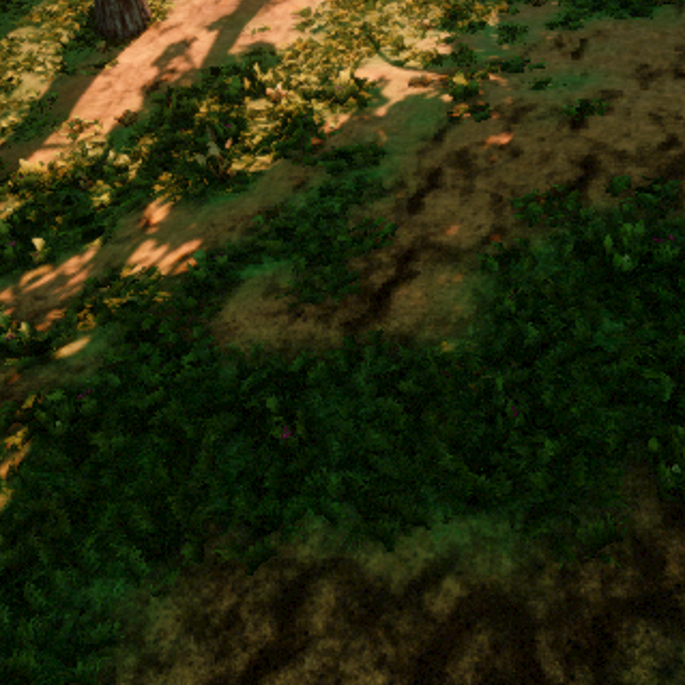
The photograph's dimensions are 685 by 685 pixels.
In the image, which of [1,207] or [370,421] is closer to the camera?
[370,421]

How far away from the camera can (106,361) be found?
7857 millimetres

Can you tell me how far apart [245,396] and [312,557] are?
1928 millimetres

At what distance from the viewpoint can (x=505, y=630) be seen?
15.8 ft

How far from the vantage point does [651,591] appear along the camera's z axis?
4752 millimetres

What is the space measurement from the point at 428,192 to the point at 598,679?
643cm

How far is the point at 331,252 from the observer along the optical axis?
8.72 metres

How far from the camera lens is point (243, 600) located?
5397mm

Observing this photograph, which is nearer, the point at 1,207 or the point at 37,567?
the point at 37,567

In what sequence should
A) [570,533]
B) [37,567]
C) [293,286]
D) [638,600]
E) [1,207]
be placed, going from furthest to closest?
1. [1,207]
2. [293,286]
3. [37,567]
4. [570,533]
5. [638,600]

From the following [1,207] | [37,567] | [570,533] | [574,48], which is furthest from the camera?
[574,48]

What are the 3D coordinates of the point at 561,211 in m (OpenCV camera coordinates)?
(2.65, -1.61, 8.10)

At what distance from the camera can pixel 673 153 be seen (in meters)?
8.70

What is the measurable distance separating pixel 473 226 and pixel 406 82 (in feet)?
18.3

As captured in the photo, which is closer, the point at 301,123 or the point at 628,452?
the point at 628,452

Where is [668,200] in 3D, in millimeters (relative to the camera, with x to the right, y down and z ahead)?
(3851, -1698, 7866)

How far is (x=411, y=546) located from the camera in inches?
212

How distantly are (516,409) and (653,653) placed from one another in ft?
6.65

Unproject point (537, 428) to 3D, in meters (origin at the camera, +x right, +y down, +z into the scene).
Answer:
(1.65, 0.68, 5.89)

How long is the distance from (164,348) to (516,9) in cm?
1279

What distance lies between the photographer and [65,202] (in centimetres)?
1150

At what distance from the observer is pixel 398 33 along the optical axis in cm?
1522

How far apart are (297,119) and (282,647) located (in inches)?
359
